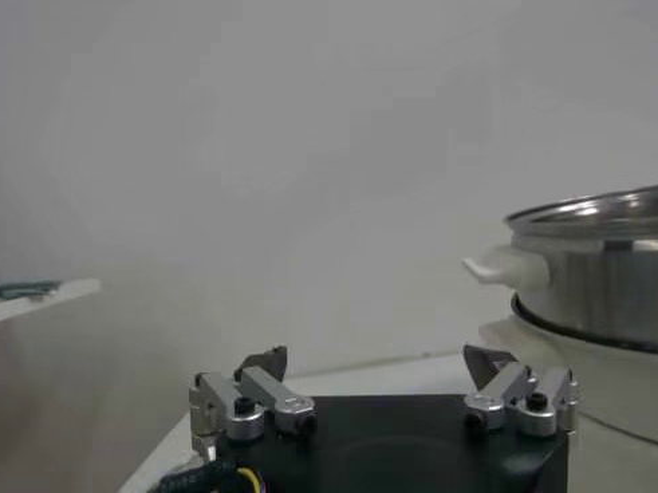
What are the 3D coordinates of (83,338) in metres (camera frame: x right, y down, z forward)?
(-0.396, 0.149, 0.731)

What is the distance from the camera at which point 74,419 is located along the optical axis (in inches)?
29.58

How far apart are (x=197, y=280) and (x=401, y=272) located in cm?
31.9

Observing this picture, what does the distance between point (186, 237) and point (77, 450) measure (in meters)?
0.418

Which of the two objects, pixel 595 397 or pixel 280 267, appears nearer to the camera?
pixel 595 397

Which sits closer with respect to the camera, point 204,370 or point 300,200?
point 300,200

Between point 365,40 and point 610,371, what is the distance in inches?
21.51

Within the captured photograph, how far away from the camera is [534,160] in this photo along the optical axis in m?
0.633

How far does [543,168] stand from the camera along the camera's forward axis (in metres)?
0.633

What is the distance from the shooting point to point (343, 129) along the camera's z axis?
2.143ft

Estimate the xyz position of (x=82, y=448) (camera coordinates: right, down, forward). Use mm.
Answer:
(-415, 340, 757)

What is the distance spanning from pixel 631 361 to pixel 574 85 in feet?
1.691

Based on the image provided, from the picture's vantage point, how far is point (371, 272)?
0.678m

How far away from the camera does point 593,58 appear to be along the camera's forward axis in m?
0.607

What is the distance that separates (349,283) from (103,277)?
0.389 meters

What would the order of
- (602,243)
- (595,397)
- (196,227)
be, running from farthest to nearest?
1. (196,227)
2. (595,397)
3. (602,243)

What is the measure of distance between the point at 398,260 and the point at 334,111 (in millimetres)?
242

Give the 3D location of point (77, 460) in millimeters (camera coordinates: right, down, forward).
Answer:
(-426, 362, 760)

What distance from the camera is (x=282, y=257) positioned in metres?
0.687

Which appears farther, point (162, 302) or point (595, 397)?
point (162, 302)

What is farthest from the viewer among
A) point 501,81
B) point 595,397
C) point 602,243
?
point 501,81

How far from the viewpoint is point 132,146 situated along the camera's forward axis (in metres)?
0.682

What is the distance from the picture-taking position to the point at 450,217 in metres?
0.656
